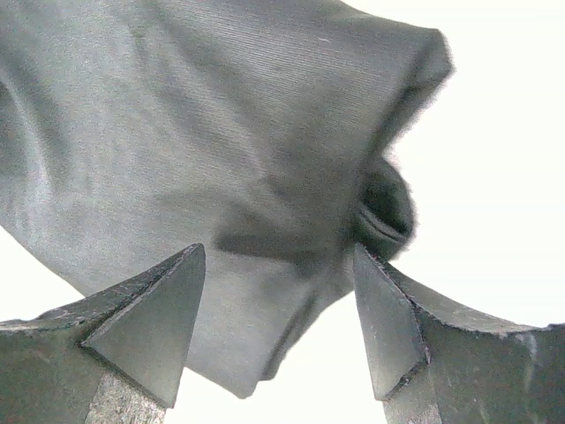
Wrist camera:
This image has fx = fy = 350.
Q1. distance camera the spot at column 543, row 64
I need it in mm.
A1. 105 millimeters.

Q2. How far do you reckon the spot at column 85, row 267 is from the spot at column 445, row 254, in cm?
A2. 18.7 centimeters.

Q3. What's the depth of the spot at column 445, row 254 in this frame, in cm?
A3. 14.1 centimeters.

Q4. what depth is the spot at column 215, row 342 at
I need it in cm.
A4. 19.1 centimeters.

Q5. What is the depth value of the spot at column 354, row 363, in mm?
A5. 185 millimeters.

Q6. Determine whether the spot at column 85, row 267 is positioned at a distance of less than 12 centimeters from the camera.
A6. No.

